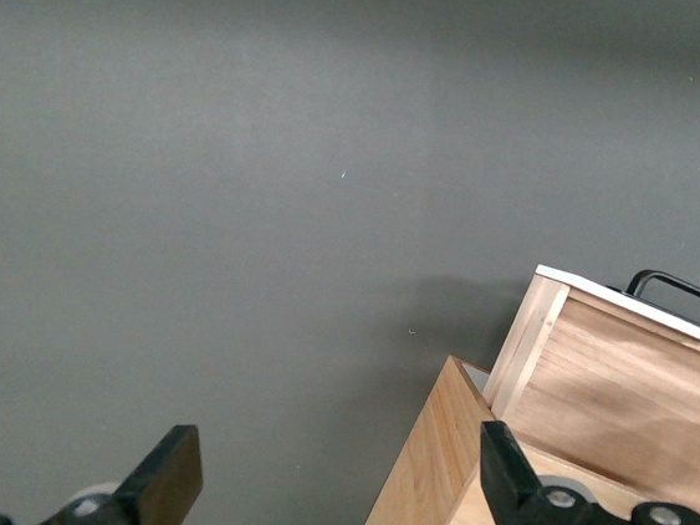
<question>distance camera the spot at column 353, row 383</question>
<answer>approximately 0.594 metres</answer>
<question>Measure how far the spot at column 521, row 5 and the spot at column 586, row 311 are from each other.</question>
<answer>approximately 0.343 metres</answer>
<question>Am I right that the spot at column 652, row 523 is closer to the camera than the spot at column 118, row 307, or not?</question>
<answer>yep</answer>
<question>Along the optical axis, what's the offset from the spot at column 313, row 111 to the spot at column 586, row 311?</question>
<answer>approximately -0.100 metres</answer>
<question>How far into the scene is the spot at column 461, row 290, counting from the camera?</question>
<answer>approximately 0.574 metres</answer>
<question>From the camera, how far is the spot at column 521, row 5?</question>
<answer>approximately 0.528 metres</answer>
